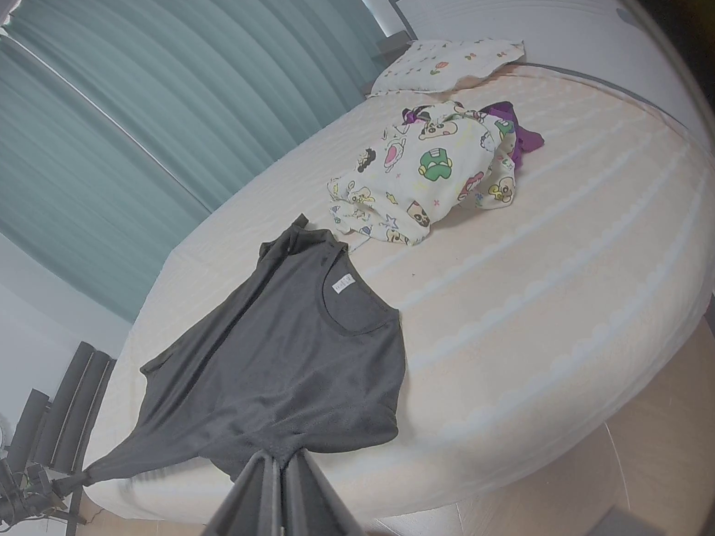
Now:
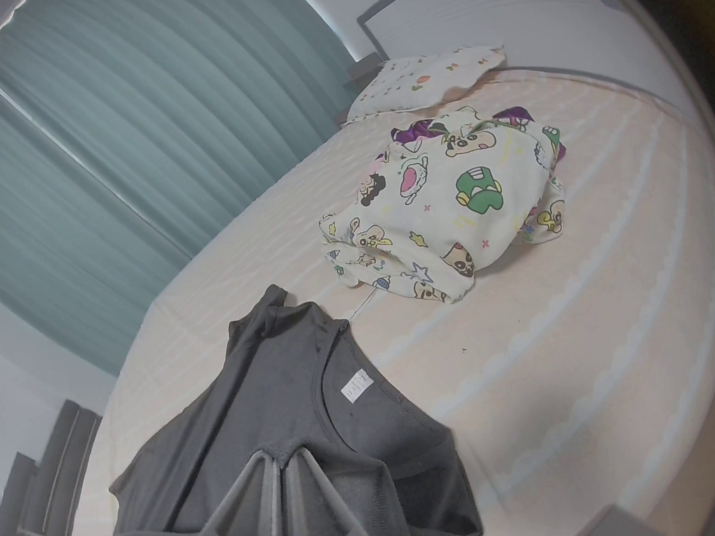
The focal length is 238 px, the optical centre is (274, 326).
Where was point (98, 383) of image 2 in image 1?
[113, 327]
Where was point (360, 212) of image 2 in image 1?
[355, 177]
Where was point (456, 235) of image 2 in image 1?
[414, 195]
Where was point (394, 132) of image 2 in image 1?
[405, 112]
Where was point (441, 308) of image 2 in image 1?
[404, 248]
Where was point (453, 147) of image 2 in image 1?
[425, 132]
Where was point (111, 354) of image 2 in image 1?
[127, 301]
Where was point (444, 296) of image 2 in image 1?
[406, 240]
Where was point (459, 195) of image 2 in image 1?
[420, 167]
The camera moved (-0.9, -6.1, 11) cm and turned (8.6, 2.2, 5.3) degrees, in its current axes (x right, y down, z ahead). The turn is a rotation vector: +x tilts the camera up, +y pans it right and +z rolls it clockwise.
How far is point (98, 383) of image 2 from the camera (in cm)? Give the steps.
Match in image 1: (113, 327)
Lens distortion: too large to triangulate
Estimated depth ≈ 213.7 cm
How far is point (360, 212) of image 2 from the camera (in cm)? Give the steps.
Match in image 1: (355, 177)
Lens distortion: too large to triangulate
Estimated depth ≈ 28.2 cm
